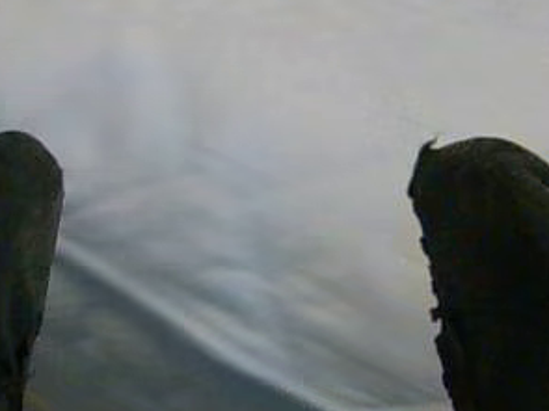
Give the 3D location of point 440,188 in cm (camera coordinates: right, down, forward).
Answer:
(2.1, -0.2, 10.1)

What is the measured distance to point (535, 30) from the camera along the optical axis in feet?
1.383

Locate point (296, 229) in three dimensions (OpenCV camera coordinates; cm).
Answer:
(0.9, 1.1, 35.8)

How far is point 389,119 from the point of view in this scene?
1.244 feet

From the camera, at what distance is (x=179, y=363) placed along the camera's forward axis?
1.269 ft

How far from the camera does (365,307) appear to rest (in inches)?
13.62

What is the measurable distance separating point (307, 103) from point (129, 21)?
0.392 feet

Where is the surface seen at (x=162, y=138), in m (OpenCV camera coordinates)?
(-0.057, -0.034, 0.382)

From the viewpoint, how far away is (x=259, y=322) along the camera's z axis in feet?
1.183

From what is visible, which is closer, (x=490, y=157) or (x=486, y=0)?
(x=490, y=157)

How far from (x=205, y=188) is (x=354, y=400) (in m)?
0.117

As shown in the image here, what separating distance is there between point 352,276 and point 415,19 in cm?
16.1

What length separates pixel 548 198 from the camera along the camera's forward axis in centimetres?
8.4

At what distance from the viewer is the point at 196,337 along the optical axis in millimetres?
373

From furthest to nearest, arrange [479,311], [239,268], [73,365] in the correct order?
1. [73,365]
2. [239,268]
3. [479,311]

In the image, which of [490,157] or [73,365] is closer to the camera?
[490,157]

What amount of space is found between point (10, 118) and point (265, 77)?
0.462 feet

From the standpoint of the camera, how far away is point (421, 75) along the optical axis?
39.7 cm

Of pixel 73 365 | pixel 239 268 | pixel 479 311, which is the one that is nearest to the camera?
pixel 479 311

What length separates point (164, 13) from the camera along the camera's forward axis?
1.396 ft

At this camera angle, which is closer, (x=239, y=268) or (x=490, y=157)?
(x=490, y=157)

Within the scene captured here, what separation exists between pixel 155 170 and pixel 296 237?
0.079m
